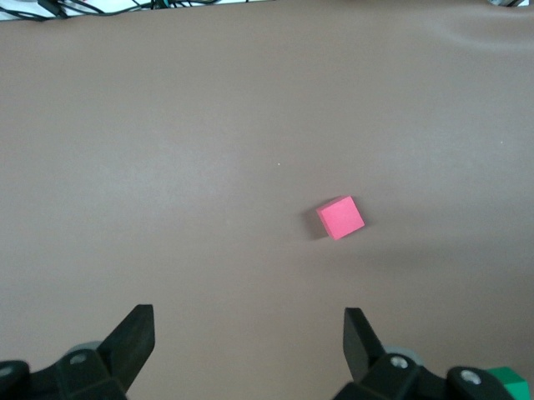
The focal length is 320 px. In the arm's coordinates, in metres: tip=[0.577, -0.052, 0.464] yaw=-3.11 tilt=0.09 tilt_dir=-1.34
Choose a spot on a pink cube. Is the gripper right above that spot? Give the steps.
Pink cube: pixel (340, 216)
Going straight down, the gripper lands at: (269, 235)
Gap right in the image ~ 0.126 m
Gap up in the image ~ 0.038 m
Image right, in the arm's axes = (cos(yaw), sin(yaw)) = (cos(-3.11), sin(-3.11)) = (-1.000, -0.032)
Image up, in the arm's axes = (-sin(yaw), cos(yaw)) = (0.032, -1.000)
Move = gap right * image right + gap up * image up = 0.126 * (-1.000, -0.032) + 0.038 * (0.032, -1.000) = (-0.125, -0.042) m
Goal = tip + move = (0.577, -0.052) + (-0.125, -0.042) = (0.452, -0.094) m
Distance to move = sqrt((-0.125)**2 + (-0.042)**2) = 0.132 m
Lined up (within 0.02 m)? 0.132 >= 0.02, so no
